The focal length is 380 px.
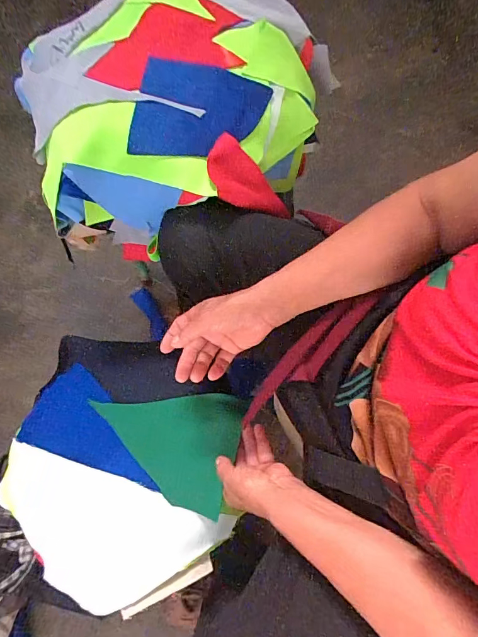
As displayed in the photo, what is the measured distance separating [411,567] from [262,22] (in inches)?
24.35

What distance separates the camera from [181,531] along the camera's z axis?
524mm

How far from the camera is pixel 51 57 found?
45.8cm

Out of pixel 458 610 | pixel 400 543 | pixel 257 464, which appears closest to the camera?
pixel 458 610

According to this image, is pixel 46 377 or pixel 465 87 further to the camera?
pixel 465 87

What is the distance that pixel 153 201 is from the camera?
463 mm

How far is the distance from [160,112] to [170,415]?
1.307ft

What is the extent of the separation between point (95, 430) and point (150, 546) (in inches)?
6.73

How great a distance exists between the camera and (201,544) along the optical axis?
52.1 cm

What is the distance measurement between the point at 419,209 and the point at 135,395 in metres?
0.44

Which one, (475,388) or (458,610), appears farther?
(458,610)

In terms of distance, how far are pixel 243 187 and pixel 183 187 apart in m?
0.08

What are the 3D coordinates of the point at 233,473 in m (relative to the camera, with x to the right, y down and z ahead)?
(-0.007, 0.184, 0.460)

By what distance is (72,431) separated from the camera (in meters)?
0.54

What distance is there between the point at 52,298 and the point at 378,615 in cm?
90.4

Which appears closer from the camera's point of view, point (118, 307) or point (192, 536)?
point (192, 536)

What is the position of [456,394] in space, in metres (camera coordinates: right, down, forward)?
(0.148, 0.051, 0.261)

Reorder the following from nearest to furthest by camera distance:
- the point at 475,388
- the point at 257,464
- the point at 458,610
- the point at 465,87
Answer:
the point at 475,388
the point at 458,610
the point at 257,464
the point at 465,87

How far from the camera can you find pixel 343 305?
16.79 inches

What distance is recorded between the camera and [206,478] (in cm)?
53.4

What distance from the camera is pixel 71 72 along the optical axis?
437mm

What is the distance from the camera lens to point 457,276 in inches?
11.65

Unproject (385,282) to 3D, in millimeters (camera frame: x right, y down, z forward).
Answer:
(158, -39, 409)
